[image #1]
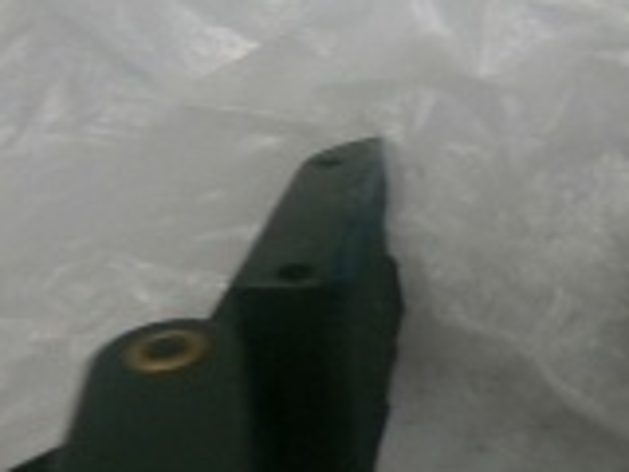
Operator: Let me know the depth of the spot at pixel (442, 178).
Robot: ~11.1cm
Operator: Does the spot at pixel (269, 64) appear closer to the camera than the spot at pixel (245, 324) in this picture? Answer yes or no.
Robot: no
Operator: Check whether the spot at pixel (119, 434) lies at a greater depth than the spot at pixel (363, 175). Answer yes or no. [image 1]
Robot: no
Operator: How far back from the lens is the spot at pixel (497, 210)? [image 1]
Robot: ~10.8cm
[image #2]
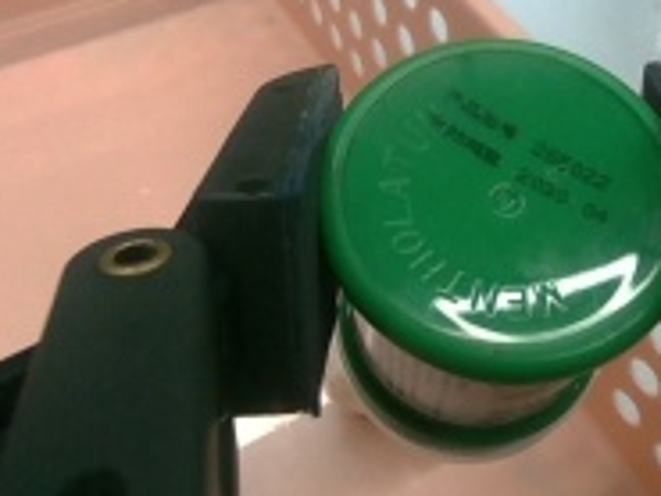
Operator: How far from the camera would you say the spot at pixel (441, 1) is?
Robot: ~18.0cm
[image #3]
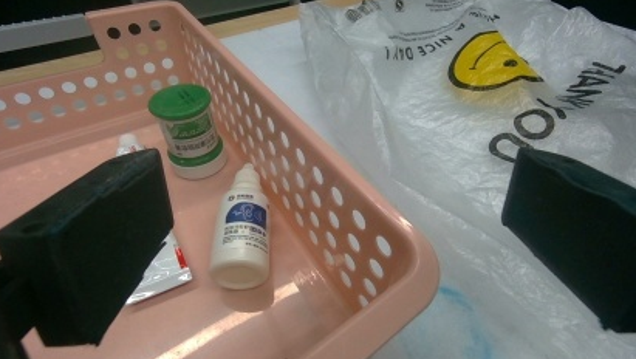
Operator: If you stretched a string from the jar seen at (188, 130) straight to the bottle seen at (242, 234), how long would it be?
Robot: ~8.4cm
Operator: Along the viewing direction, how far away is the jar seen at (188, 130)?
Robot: ~21.5cm
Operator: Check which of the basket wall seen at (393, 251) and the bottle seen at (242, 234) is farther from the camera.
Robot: the bottle
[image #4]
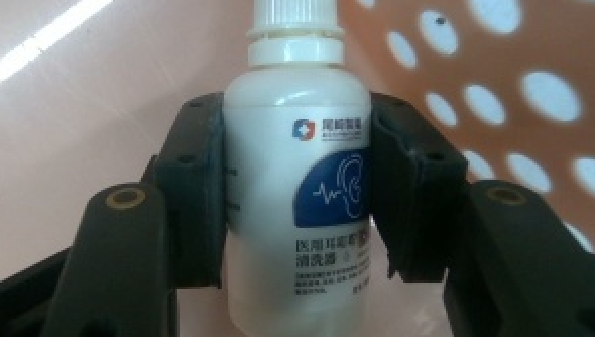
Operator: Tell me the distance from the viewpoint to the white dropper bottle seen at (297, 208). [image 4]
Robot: ~7.6cm
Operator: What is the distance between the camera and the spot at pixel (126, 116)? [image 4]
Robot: ~10.7cm
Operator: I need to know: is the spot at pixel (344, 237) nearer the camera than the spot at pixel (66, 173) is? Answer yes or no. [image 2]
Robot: yes
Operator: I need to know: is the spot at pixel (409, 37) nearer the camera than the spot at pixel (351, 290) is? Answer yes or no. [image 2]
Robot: no
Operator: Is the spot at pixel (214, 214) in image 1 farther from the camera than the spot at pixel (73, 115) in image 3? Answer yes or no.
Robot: no
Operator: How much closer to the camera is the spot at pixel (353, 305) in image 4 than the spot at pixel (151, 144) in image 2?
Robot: 17.9cm
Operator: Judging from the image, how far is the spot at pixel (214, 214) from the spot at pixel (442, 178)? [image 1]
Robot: ~2.9cm
